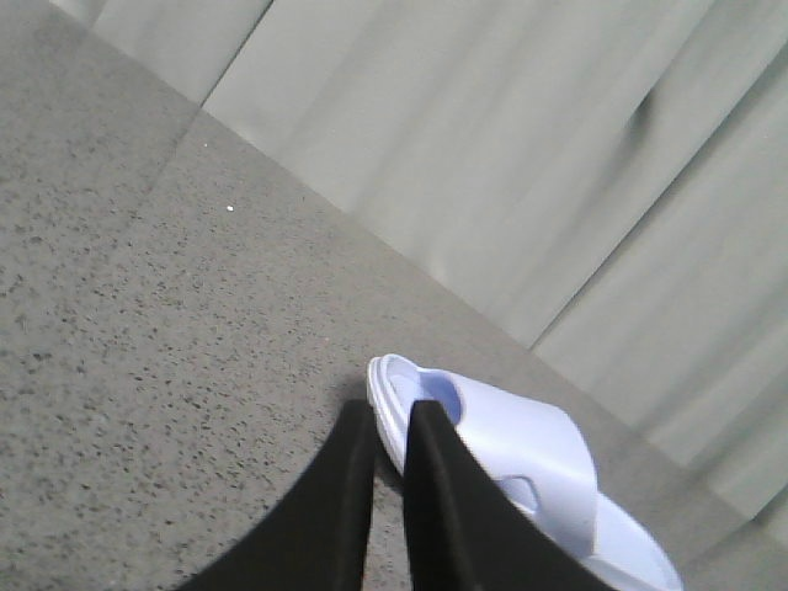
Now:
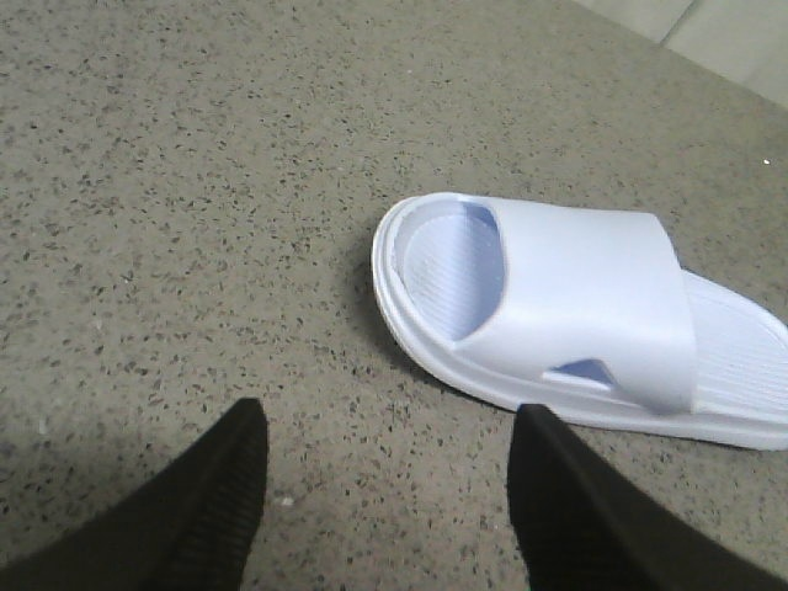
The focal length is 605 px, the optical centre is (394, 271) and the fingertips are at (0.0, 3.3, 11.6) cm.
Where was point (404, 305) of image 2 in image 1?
[394, 406]
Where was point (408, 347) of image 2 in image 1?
[392, 442]
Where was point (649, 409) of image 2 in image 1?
[562, 536]
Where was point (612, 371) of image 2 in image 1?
[537, 490]
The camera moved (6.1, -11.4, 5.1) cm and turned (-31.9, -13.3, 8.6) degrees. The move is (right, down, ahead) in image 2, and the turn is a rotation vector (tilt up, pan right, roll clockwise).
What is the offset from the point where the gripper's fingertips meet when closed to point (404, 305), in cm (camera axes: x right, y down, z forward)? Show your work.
Match in image 1: (394, 406)
Lens distortion: small
Without the rotation = (394, 406) rotated by (31.9, 13.3, -8.6) degrees = (538, 44)
Parallax in y = 44 - 305 = -261 px
Pixels from centre = 44 - 271 = -227 px
Depth = (focal length * move down - pixels from centre * move ahead) / parallax = (605 * (-11.4) - (-227) * 5.1) / (-261) = (-6897 - (-1157.7)) / (-261) = -5739.3 / (-261) = 22.0 cm
Right of the camera = (x - centre x) * depth / focal length = (404 - 394) * 22.0 / 605 = 0.4 cm
Down from the camera = (y - centre y) * depth / focal length = (305 - 271) * 22.0 / 605 = 1.2 cm
From the fingertips = (right, down, depth) - fingertips = (0.4, 1.2, 22.0) - (0.0, 3.3, 11.6) = (0.4, -2.1, 10.4) cm
Is that point where the fingertips would close? no
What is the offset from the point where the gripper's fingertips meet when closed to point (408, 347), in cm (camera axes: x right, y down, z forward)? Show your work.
Match in image 1: (392, 442)
Lens distortion: small
Without the rotation = (392, 442) rotated by (31.9, 13.3, -8.6) degrees = (539, 83)
Parallax in y = 83 - 347 = -264 px
Pixels from centre = 83 - 271 = -188 px
Depth = (focal length * move down - pixels from centre * move ahead) / parallax = (605 * (-11.4) - (-188) * 5.1) / (-264) = (-6897 - (-958.8)) / (-264) = -5938.2 / (-264) = 22.5 cm
Right of the camera = (x - centre x) * depth / focal length = (408 - 394) * 22.5 / 605 = 0.5 cm
Down from the camera = (y - centre y) * depth / focal length = (347 - 271) * 22.5 / 605 = 2.8 cm
From the fingertips = (right, down, depth) - fingertips = (0.5, 2.8, 22.5) - (0.0, 3.3, 11.6) = (0.5, -0.5, 10.9) cm
Is that point where the fingertips would close? no
